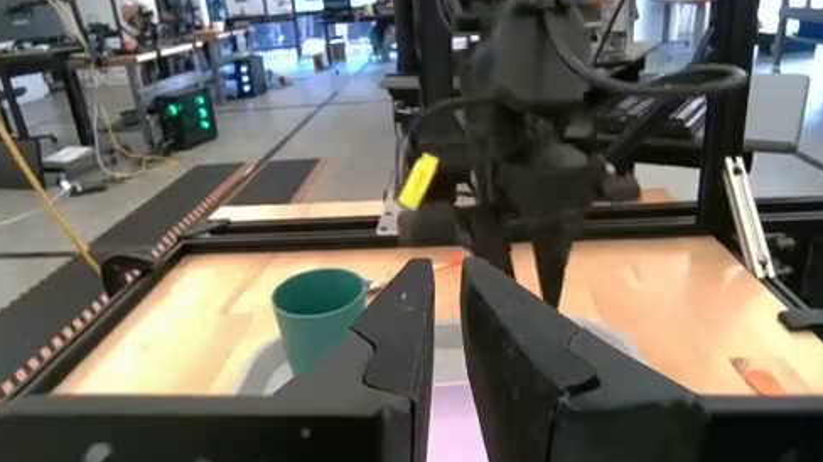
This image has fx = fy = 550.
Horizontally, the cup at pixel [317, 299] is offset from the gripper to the left.
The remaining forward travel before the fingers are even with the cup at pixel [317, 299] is 0.331 meters.
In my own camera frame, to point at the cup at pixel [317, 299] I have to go down.
